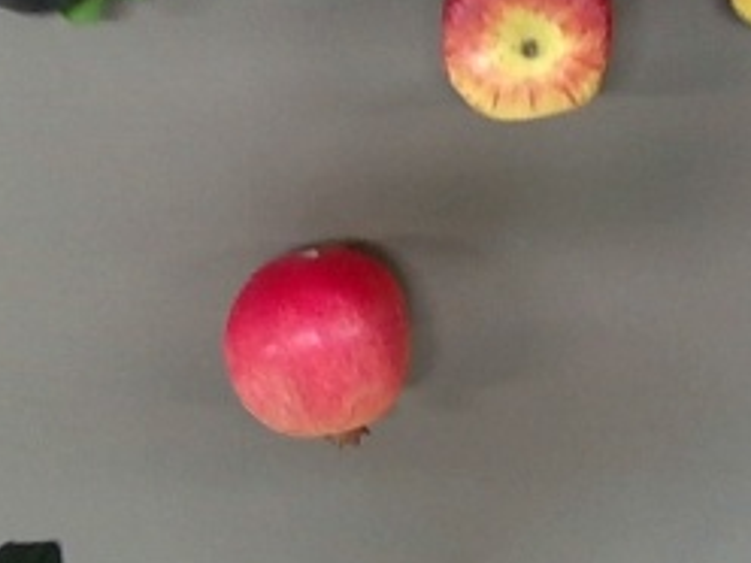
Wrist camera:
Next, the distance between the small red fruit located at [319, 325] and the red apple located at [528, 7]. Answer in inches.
6.0
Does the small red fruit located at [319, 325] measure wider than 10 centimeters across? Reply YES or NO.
NO.
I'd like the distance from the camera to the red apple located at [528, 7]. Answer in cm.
41.6
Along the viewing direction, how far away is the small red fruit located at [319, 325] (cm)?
46.4
